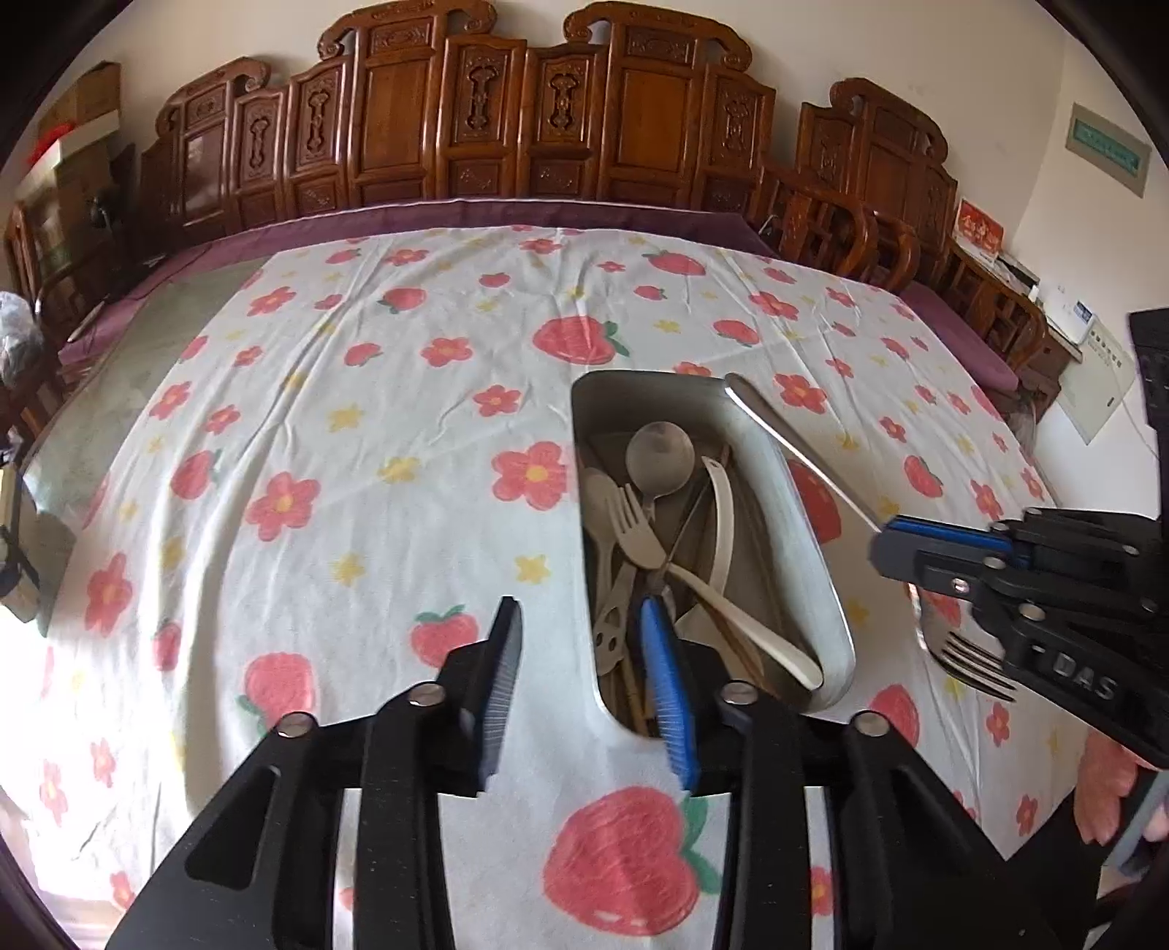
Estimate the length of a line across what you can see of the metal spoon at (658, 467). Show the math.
Physical size: about 4.3 cm
Edge pixels: (630, 442), (681, 488)
Size in the image = sqrt((681 - 630)^2 + (488 - 442)^2) = 69 px
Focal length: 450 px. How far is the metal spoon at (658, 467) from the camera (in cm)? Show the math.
Depth = focal length * physical size / size in the image = 450 * 4.3 / 69 = 28.0 cm
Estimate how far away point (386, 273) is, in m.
0.442
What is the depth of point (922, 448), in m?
0.354
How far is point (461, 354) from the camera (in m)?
0.352
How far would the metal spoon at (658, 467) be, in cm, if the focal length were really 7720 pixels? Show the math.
Depth = focal length * physical size / size in the image = 7720 * 4.3 / 69 = 481.1 cm
